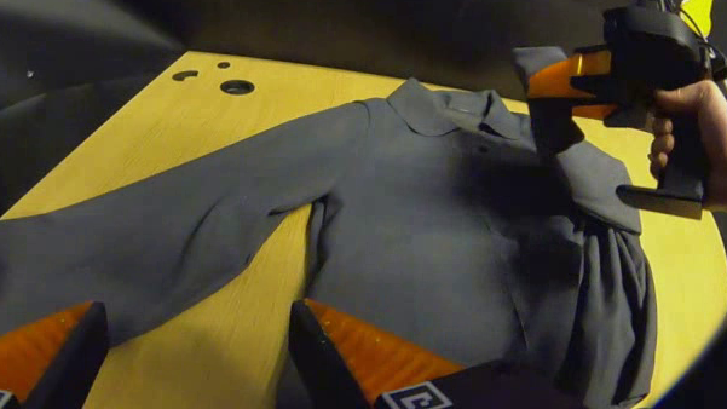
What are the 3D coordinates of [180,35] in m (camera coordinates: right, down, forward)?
(-0.308, -0.341, 0.567)

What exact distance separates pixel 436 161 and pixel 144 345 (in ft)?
1.259

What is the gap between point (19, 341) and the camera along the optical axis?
80mm

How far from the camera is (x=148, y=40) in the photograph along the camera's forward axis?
548mm

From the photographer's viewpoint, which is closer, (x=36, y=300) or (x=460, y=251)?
(x=36, y=300)

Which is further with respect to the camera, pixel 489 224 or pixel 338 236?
pixel 489 224

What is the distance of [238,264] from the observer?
0.297 meters

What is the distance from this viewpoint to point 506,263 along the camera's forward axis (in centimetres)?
33.7

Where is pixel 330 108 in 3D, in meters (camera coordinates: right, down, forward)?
(-0.043, -0.152, 0.532)

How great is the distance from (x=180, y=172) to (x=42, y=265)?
176 millimetres

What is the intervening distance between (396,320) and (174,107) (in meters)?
0.418

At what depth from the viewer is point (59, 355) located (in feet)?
0.272

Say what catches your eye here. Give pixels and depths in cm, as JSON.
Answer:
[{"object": "grey garment", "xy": [443, 225], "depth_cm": 36.8}]

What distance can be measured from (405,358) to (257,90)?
1.706ft

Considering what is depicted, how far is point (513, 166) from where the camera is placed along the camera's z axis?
506 millimetres

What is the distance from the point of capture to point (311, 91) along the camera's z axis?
0.564 metres

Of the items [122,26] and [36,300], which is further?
[122,26]

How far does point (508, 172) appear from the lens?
49.3 cm
